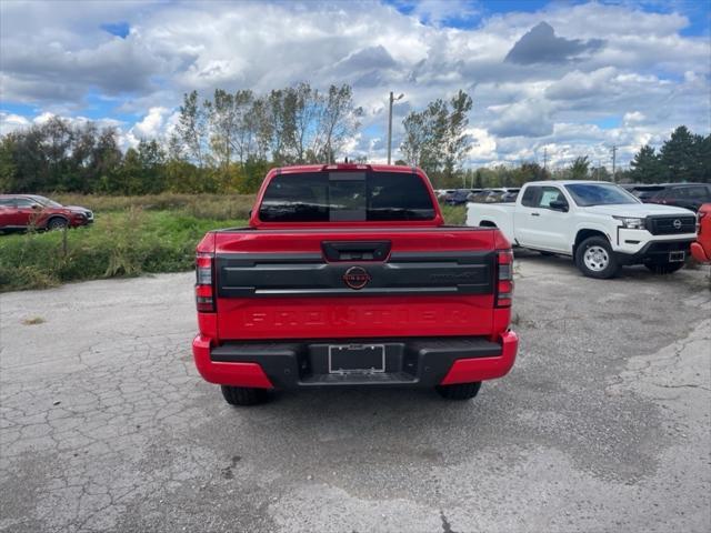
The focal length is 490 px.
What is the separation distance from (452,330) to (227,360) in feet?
4.69

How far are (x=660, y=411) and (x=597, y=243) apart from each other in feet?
19.0

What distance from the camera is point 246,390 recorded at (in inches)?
150

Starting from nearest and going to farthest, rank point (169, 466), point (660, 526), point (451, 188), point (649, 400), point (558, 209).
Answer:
1. point (660, 526)
2. point (169, 466)
3. point (649, 400)
4. point (558, 209)
5. point (451, 188)

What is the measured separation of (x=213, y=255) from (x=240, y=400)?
56.1 inches

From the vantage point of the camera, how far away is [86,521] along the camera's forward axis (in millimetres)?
2637

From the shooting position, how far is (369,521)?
8.55 feet

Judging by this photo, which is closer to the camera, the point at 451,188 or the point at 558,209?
the point at 558,209

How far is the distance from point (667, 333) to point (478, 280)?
4.30 m

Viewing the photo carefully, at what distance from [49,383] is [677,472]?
509 centimetres

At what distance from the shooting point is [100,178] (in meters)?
59.0

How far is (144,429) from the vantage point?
367cm

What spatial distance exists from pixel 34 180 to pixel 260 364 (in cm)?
6540

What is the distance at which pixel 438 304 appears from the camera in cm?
311

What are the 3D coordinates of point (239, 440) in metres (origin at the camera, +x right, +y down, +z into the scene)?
(-0.82, 1.22, 3.46)

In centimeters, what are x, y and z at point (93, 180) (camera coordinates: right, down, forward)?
(-3142, -1034, 5919)

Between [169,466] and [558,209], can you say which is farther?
[558,209]

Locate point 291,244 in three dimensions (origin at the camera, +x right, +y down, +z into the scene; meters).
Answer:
(-0.39, -0.13, 2.99)

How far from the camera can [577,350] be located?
5.41 metres

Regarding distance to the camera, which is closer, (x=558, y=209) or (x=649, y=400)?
(x=649, y=400)

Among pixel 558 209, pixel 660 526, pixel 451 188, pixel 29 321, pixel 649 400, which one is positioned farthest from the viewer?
pixel 451 188

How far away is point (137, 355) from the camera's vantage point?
211 inches

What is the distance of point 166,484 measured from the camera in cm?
296
